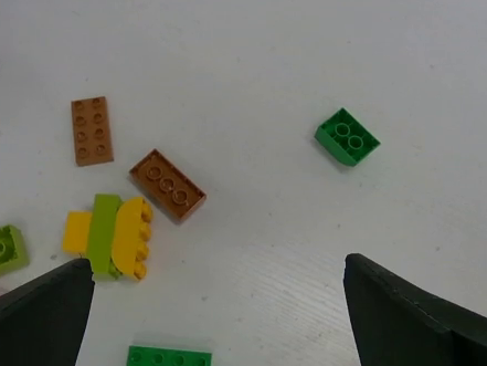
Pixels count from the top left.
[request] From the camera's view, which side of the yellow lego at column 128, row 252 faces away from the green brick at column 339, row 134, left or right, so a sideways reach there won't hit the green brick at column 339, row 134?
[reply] Left.
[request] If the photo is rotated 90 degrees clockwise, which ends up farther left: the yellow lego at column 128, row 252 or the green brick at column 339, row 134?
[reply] The yellow lego.
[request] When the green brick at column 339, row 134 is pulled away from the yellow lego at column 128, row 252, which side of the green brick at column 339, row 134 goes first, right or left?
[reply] Right.
